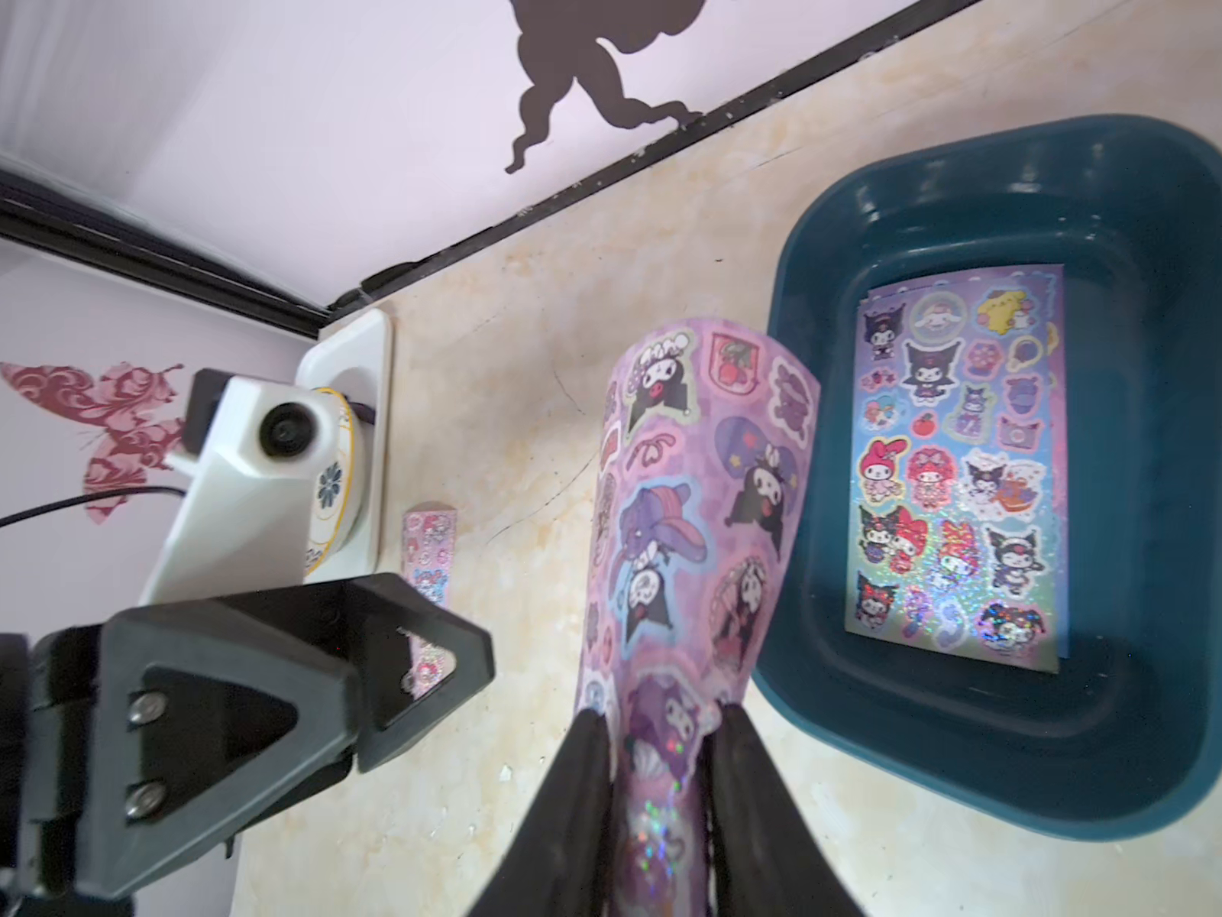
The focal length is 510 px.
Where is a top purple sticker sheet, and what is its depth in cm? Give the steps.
Position in the image: (958, 472)
Edge pixels: (955, 654), (957, 271)
Apparent size = √((957 − 955)² + (654 − 271)²) = 383 px
Real size ≈ 17.5 cm
Distance = focal length × real size ÷ apparent size = 510 × 17.5 ÷ 383 = 23.3 cm
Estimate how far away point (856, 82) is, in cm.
32.8
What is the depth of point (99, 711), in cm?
13.9
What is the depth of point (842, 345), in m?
0.294
